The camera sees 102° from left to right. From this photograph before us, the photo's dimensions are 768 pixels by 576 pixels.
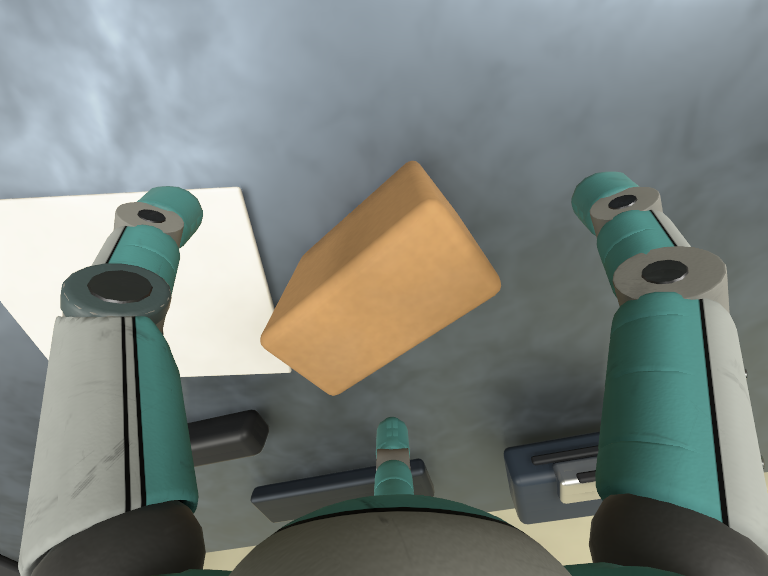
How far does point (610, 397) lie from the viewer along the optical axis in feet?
0.22

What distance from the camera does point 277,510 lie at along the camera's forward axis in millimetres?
493

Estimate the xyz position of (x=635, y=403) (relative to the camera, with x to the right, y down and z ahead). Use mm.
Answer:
(49, 22, 61)

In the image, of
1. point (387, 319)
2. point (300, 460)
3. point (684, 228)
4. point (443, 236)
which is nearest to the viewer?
point (443, 236)

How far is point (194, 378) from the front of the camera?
38.8cm

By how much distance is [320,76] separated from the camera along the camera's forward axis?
0.23m

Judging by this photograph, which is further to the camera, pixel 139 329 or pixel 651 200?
pixel 651 200

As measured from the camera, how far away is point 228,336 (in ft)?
1.14

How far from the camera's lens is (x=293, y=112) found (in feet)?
0.79

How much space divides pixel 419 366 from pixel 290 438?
228 mm

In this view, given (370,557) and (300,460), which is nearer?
(370,557)

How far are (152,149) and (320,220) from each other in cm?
14.3

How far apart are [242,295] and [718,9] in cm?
43.2

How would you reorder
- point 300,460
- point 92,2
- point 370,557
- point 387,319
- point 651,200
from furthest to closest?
point 300,460
point 92,2
point 387,319
point 651,200
point 370,557

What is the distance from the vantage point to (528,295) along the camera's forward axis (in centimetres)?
32.7

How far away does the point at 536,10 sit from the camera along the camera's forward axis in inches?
8.28

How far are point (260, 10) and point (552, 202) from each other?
0.27m

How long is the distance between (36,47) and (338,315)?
28.9cm

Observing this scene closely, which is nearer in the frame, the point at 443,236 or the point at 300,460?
the point at 443,236

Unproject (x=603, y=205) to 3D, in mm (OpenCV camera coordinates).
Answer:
(80, -30, 113)

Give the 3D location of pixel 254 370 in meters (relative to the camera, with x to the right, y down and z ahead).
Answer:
(-0.155, 0.099, 0.373)

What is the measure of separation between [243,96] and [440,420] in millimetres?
424

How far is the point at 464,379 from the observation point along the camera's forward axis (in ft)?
1.28
